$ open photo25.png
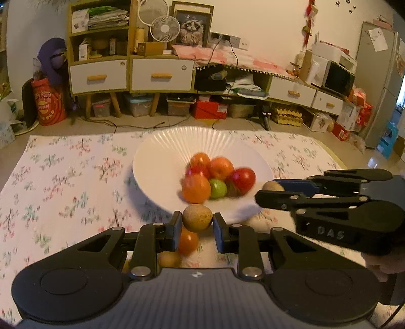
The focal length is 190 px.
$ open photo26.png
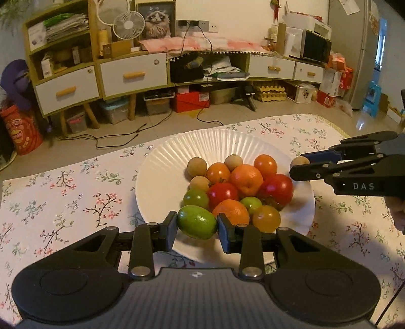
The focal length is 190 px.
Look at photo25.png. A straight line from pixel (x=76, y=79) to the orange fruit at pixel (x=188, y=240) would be 114 centimeters long.
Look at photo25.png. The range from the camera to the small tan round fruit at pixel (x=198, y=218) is 14 centimeters.
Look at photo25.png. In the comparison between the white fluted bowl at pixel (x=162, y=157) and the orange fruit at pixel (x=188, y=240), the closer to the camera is the orange fruit.
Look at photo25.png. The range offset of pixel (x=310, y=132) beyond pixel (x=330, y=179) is 122 centimeters.
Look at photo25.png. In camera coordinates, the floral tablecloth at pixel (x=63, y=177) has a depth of 26 centimeters.
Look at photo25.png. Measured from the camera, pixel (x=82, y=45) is 74 centimeters away.
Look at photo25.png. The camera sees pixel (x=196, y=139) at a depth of 34 centimeters.
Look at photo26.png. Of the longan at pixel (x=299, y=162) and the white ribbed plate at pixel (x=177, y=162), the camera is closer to the longan.
